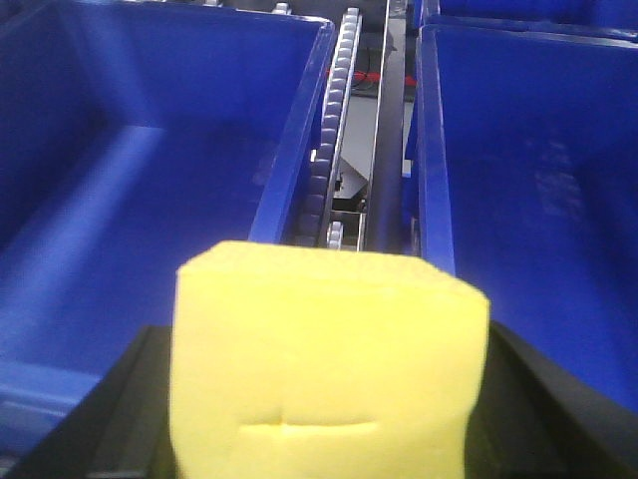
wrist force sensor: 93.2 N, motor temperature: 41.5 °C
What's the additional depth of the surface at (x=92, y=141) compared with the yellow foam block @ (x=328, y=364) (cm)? 59.4 centimeters
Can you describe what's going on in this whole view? Two deep blue, open containers sit side by side, with a narrow gap between them where metallic and dark strips run. A blurry, bright yellow object fills much of the lower middle, close to the camera, with dark shapes on either side of it.
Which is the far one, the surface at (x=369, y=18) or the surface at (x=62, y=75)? The surface at (x=369, y=18)
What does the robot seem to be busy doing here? It seems to be holding or moving something yellow over a pair of containers, perhaps to sort it into one of them.
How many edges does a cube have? Twelve edges
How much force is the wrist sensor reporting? 93.2 N
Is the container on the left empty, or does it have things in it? The part of it that can be seen looks empty.
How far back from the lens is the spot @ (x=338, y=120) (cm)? 74.0 centimeters
